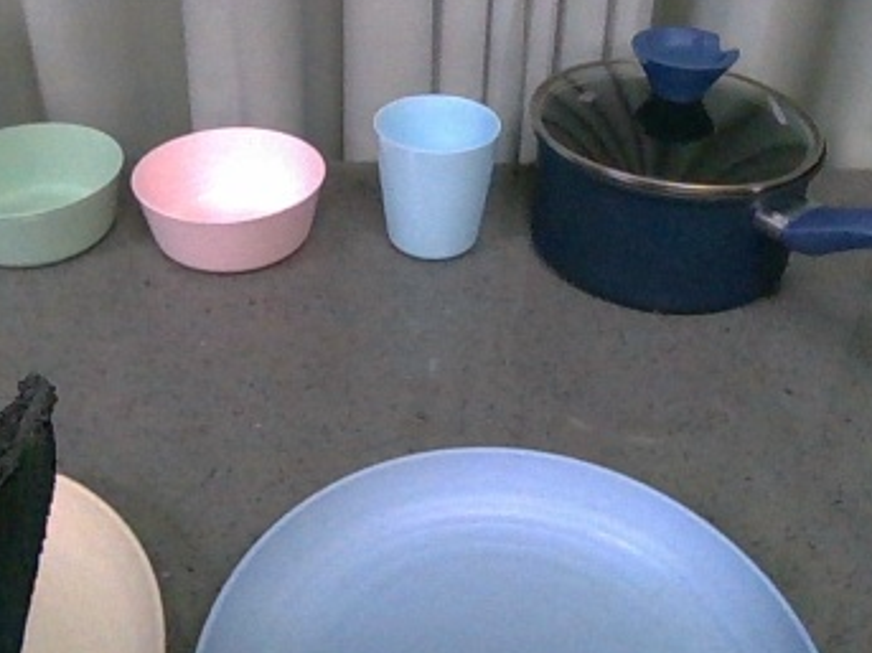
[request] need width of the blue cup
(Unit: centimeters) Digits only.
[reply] 6.3
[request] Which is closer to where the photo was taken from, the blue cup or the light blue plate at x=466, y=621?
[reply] light blue plate
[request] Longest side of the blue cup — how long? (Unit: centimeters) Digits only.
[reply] 10.3
